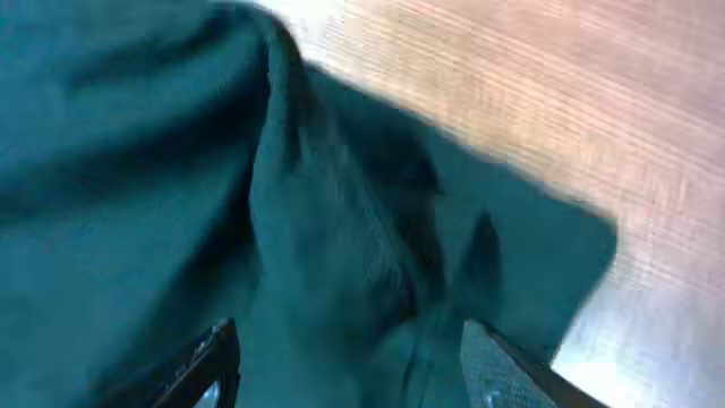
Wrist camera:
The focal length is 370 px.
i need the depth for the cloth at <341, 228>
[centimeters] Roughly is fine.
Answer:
15 cm.
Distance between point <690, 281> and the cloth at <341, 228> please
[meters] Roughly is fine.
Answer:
0.13 m.
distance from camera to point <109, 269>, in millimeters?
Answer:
165 mm.
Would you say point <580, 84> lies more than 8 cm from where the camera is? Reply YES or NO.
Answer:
YES.
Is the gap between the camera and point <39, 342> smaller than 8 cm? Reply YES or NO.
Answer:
NO.
